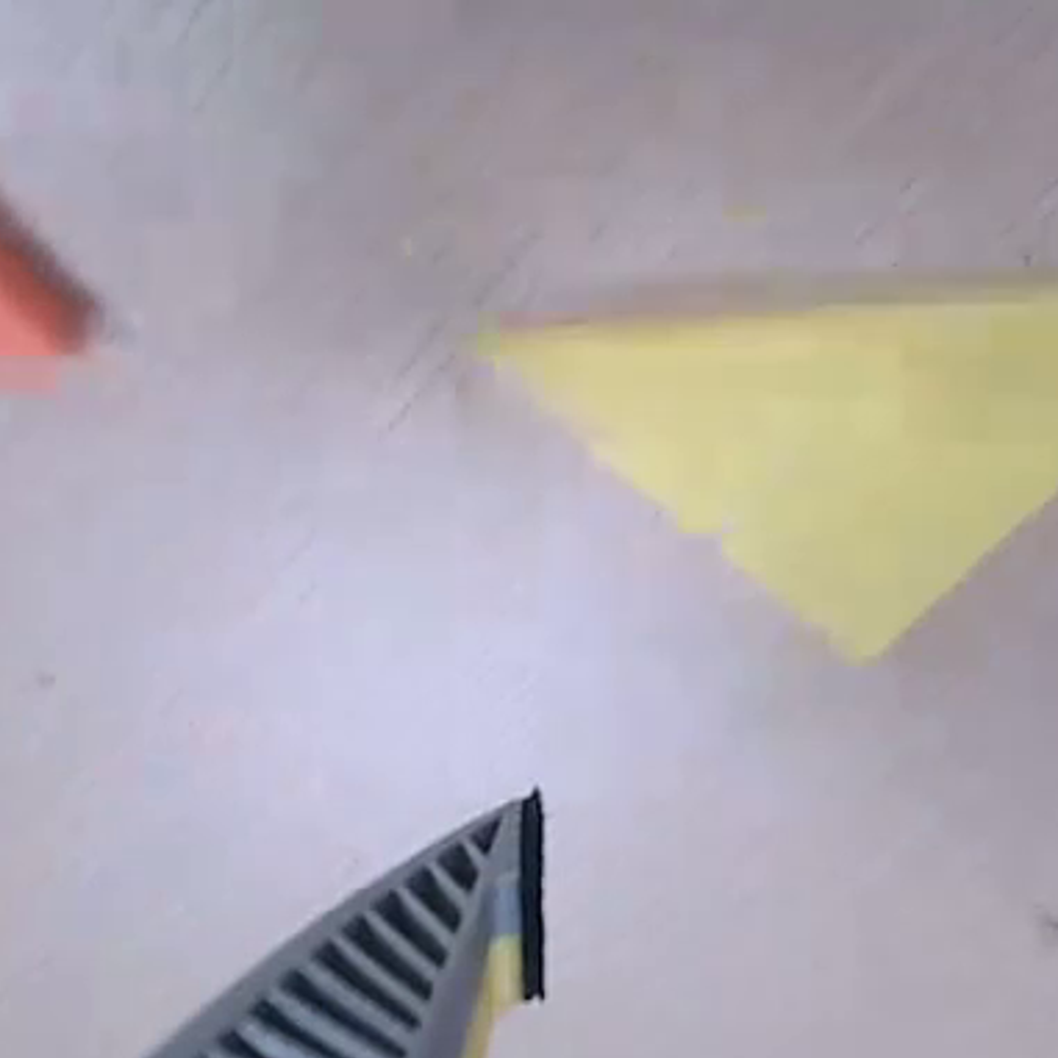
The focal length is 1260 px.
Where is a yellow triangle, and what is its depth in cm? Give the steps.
Pixel: (884, 429)
Opposite edges: (869, 278), (878, 653)
Span in the image = sqrt((878 - 869)**2 + (653 - 278)**2) = 375 px
Physical span ~ 5.1 cm
Distance from the camera = focal length * physical span / span in the image = 1260 * 5.1 / 375 = 17.1 cm
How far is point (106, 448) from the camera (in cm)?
15.2
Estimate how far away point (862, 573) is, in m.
0.172
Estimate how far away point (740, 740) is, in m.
0.181
